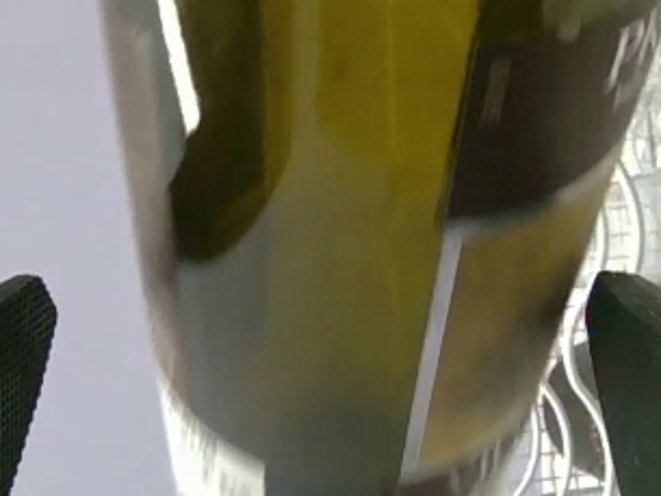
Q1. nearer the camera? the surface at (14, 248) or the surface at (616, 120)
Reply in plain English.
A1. The surface at (616, 120) is the nearer one.

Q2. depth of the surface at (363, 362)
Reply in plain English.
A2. That's 127 mm.

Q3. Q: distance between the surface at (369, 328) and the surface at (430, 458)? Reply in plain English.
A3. 36 mm or so.

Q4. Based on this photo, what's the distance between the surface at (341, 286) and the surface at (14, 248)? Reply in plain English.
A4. Roughly 624 mm.

